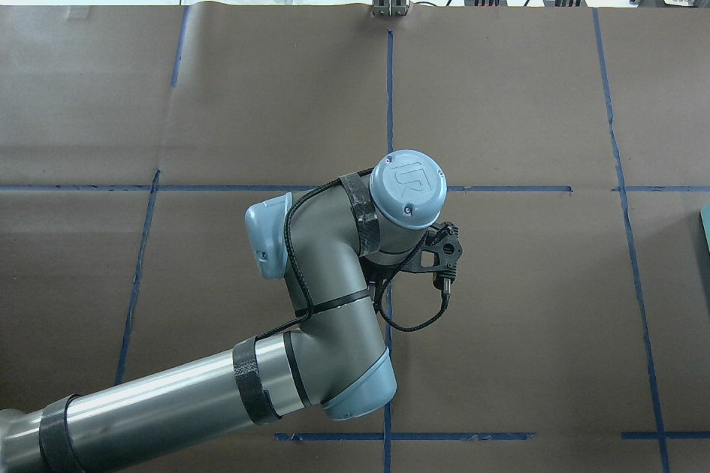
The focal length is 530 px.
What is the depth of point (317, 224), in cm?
48.9
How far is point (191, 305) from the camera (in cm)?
82.5
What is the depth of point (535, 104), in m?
0.970
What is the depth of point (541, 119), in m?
0.951
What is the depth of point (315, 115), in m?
0.946
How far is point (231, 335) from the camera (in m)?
0.806
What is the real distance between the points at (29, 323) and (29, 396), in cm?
11.3
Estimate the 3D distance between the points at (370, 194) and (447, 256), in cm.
18.7
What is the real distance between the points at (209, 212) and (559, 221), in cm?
58.9
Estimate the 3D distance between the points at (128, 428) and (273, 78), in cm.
70.7
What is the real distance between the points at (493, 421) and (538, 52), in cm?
68.2
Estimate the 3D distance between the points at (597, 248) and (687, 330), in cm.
18.3
